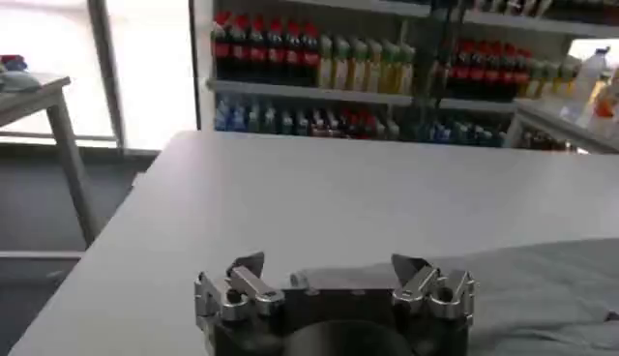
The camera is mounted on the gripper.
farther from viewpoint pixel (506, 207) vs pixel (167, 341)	pixel (506, 207)
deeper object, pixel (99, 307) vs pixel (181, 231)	pixel (181, 231)
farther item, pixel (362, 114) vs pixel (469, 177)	pixel (362, 114)
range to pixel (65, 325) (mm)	259
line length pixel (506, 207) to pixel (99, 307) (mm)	551
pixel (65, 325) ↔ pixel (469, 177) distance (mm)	608
